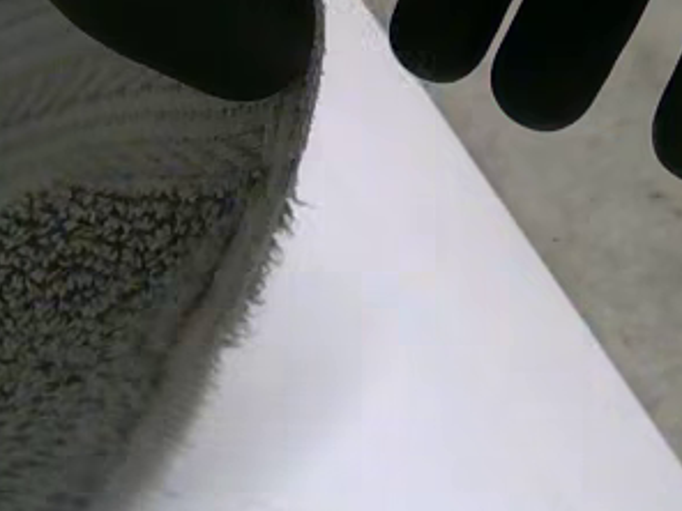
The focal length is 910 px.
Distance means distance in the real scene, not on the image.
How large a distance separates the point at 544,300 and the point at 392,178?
0.162m

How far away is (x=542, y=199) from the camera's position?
0.691 m

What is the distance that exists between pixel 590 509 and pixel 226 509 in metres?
0.286

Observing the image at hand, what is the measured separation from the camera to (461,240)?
62.5cm

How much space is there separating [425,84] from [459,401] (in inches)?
11.23

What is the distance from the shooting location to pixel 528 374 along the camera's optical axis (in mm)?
598

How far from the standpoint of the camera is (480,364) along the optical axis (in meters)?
0.561

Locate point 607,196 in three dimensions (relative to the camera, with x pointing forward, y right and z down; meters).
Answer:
(0.665, 0.199, -0.044)

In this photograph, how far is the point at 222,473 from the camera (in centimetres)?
38.2

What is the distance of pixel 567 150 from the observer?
0.668 metres

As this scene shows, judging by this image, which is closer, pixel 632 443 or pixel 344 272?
pixel 344 272

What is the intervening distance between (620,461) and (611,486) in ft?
0.116

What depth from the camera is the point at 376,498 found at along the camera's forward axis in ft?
1.438

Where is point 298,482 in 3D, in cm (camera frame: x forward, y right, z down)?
(40.8, -1.7, 9.7)

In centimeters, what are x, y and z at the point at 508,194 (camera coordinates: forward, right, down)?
(70.4, 13.1, -4.8)

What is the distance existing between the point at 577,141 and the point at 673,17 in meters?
0.115

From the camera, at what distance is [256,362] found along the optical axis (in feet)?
1.397

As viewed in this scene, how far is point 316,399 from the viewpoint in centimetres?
44.1

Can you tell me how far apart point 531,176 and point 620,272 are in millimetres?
100
